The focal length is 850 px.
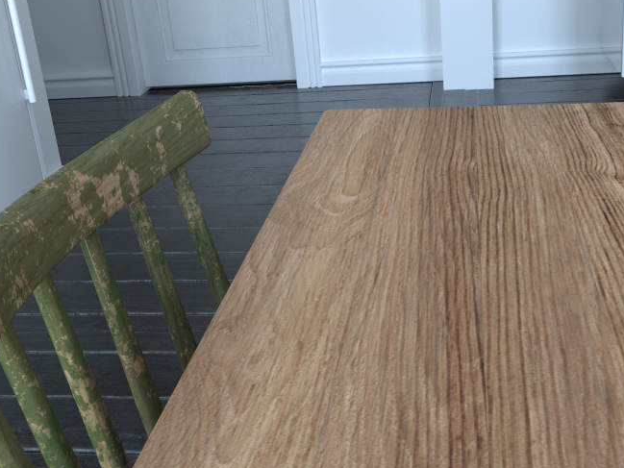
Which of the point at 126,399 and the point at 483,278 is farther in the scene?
the point at 126,399

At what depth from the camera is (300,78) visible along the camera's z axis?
159 inches

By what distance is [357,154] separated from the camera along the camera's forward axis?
2.89 ft

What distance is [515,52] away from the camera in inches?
151

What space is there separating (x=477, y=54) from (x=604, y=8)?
59 centimetres

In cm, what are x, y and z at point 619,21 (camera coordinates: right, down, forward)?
(122, -84, 327)

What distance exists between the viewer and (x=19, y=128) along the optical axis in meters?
2.46

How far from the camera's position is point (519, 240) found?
66 centimetres

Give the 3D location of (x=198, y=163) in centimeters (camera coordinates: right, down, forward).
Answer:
(-42, -26, 315)

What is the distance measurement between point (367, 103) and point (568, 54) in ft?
3.15

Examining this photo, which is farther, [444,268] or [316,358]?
[444,268]

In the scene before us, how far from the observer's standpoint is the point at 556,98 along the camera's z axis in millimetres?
3501

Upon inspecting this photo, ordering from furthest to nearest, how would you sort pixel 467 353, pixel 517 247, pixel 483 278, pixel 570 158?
pixel 570 158 > pixel 517 247 > pixel 483 278 > pixel 467 353

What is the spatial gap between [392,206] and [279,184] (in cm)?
214

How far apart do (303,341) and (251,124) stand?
10.1 ft

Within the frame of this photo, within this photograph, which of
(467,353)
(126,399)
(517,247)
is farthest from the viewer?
(126,399)

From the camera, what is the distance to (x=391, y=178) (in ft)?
2.65

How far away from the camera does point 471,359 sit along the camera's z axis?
0.52 metres

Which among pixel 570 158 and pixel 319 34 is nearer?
pixel 570 158

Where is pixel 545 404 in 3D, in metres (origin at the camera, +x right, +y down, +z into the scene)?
(0.13, 0.09, 0.47)

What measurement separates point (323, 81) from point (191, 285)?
2.02 meters

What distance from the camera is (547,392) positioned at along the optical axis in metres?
0.48

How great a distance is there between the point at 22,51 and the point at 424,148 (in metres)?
1.86
